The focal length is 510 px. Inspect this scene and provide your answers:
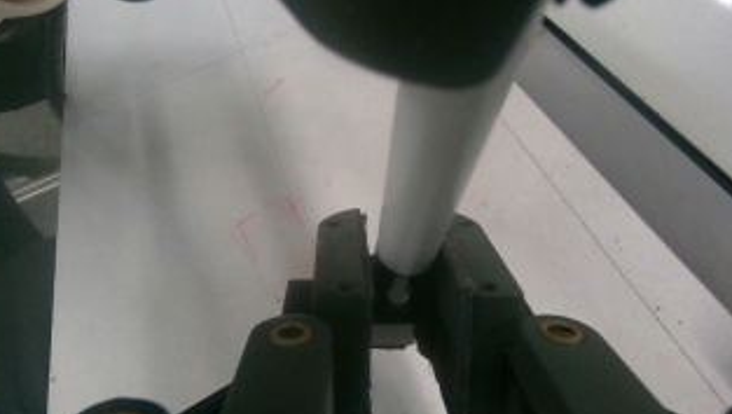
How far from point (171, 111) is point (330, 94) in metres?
0.087

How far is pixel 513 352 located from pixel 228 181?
0.587 ft

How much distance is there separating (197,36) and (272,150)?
0.372 feet

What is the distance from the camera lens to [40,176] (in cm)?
133.0

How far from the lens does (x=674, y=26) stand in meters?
0.158

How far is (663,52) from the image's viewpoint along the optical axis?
15.9cm

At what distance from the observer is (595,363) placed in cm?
6.3

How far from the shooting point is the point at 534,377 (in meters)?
0.063

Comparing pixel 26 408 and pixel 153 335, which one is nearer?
pixel 153 335

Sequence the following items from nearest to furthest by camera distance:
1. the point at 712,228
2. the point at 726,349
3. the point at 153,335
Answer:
the point at 726,349, the point at 712,228, the point at 153,335

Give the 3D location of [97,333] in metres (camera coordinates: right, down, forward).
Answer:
(-0.106, 0.050, 0.194)

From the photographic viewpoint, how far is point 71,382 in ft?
0.600

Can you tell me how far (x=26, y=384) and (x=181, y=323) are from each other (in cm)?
16.8

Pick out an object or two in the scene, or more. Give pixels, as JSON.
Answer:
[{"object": "marker", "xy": [433, 143]}]

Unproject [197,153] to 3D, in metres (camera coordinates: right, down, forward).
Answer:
(-0.080, -0.026, 0.240)

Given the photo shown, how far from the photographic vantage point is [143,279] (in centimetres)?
20.4

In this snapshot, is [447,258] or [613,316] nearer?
[447,258]

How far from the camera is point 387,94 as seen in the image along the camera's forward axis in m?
0.235
